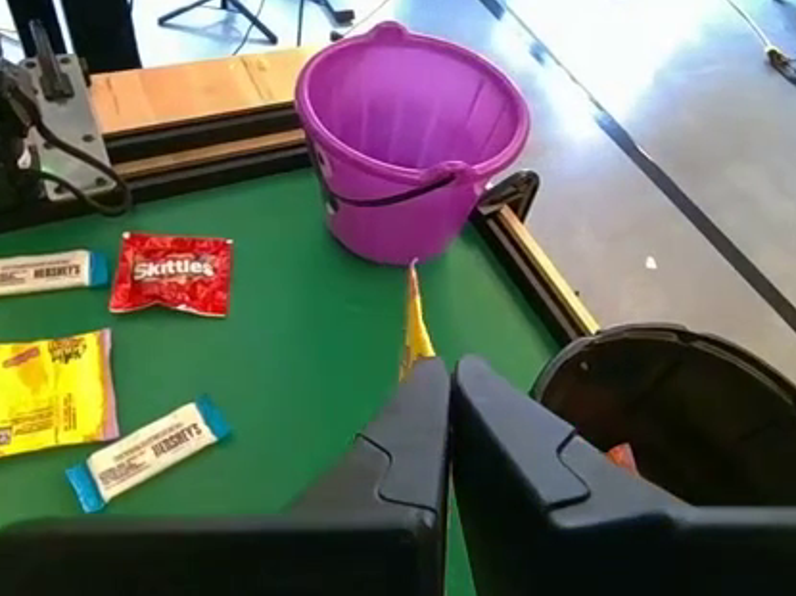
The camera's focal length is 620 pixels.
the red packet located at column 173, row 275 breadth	81 millimetres
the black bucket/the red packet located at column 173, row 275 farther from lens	the red packet
